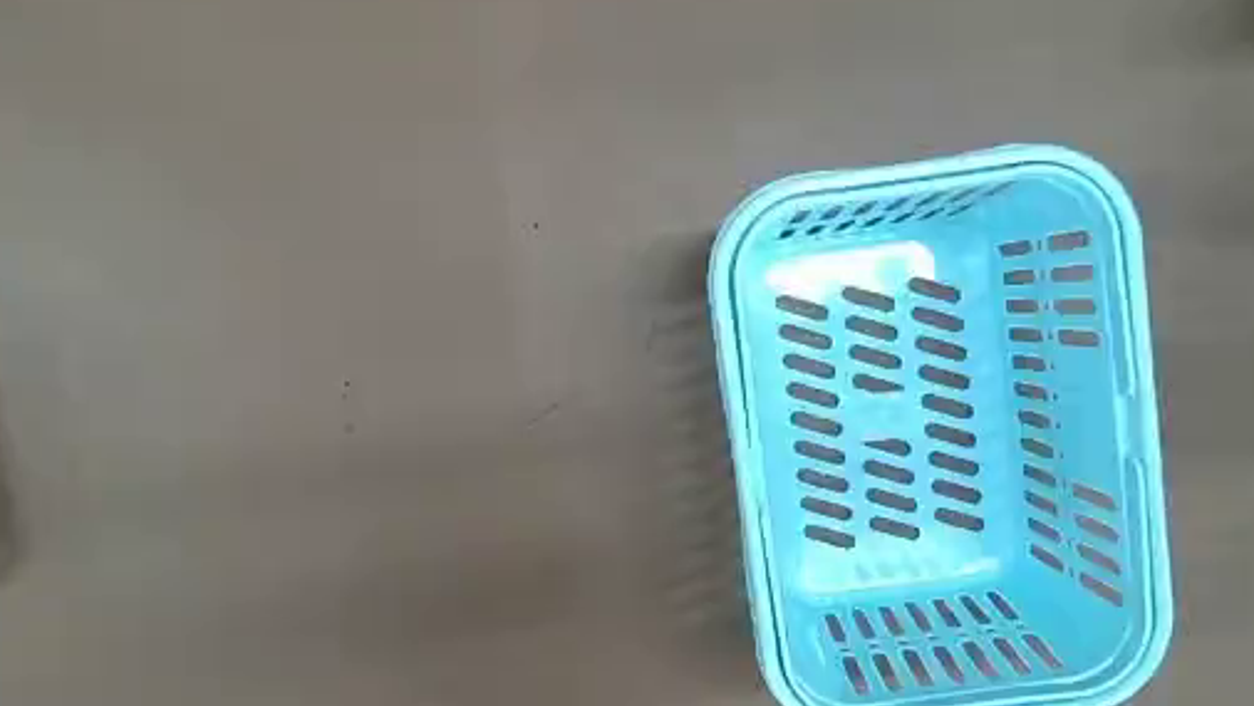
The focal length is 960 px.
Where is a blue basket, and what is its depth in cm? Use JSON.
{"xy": [935, 348], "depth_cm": 58.3}
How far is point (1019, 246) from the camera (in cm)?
52.8
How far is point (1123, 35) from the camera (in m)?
0.570
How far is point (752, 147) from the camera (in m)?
0.580
